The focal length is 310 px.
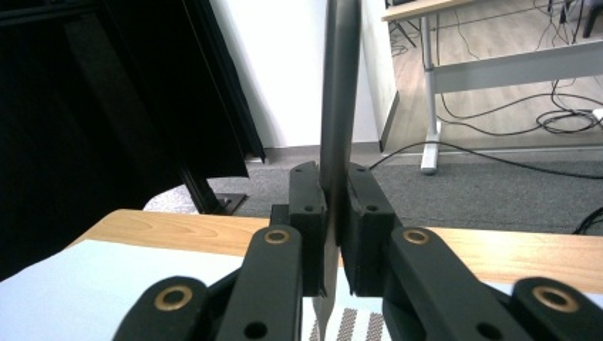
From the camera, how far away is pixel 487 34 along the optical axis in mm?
2715

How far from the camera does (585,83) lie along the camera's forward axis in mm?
1777

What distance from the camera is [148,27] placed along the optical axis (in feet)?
3.980

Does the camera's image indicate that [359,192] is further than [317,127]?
No

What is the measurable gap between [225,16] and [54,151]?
3.458 feet

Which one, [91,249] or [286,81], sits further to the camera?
[286,81]

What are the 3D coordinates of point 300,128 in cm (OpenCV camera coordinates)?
(0.4, -26.0, 188.7)

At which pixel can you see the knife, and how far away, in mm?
(340, 85), 78 mm

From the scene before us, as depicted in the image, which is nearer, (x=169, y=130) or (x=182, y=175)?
(x=169, y=130)

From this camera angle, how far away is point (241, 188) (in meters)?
1.857

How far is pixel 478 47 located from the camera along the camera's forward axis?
246.4 cm

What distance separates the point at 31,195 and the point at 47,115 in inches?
11.46

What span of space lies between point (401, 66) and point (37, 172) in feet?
9.742

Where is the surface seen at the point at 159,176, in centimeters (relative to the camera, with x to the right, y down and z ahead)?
(-69.5, 2.9, 152.7)

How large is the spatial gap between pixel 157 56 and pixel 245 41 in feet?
1.861

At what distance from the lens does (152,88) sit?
4.419 ft

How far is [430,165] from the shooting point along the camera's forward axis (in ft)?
4.765

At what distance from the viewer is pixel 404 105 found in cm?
222.4
